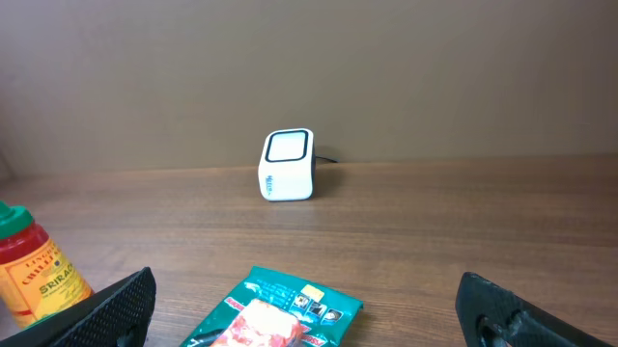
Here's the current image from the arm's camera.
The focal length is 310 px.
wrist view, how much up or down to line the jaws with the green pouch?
16.7cm down
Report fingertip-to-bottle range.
29.5cm
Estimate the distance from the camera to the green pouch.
29.4cm
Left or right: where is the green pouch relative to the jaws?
right
